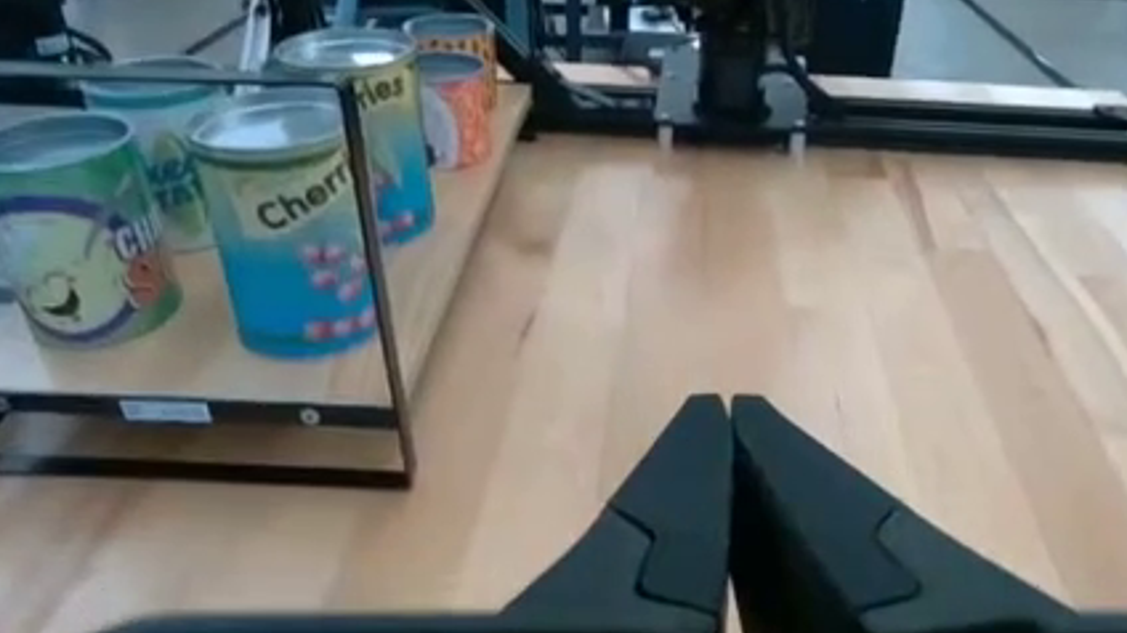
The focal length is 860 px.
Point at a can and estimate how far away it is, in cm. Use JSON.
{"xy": [54, 171], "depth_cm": 33.6}
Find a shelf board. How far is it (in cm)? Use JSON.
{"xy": [190, 363], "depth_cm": 36.9}
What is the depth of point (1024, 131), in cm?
70.6
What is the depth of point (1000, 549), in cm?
34.9
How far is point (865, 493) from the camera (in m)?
0.077
